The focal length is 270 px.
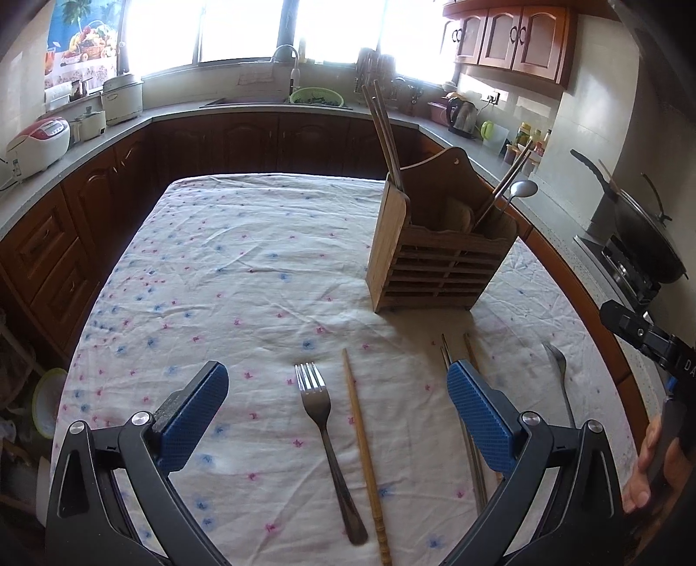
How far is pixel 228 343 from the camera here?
0.250 meters

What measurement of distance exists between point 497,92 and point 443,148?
34.03 inches

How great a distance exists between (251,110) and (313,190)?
0.957 meters

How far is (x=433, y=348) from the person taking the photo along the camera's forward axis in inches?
11.04

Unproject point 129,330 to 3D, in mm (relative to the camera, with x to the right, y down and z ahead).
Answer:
(-230, 50, 234)

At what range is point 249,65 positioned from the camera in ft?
4.104

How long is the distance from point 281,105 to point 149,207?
0.890m

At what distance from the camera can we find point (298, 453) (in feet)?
0.612

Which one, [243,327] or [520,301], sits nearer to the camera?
[243,327]

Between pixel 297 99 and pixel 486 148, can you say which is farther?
pixel 297 99

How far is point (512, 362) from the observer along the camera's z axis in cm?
27.5

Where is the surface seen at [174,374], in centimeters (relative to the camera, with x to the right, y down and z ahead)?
(-15.3, 8.5, 21.3)

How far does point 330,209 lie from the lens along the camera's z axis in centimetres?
46.1

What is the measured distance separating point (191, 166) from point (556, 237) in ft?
5.273

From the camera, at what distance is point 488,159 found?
0.905 m

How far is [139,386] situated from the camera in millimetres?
195

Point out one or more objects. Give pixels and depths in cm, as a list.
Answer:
- steel spoon (520, 191): 24.0 cm
- counter (244, 244): 36.4 cm
- single pale wooden chopstick (363, 439): 20.2 cm
- steel fork (326, 431): 20.1 cm

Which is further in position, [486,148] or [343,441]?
[486,148]
